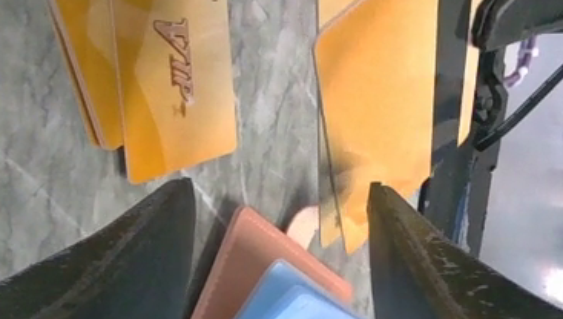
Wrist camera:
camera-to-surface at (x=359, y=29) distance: 12.5 centimeters.
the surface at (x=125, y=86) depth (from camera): 20.5 centimeters.
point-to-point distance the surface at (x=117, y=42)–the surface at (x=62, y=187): 4.6 centimeters.
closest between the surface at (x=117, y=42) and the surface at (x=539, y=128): The surface at (x=117, y=42).
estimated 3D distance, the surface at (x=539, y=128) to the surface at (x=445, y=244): 59.5 centimeters.
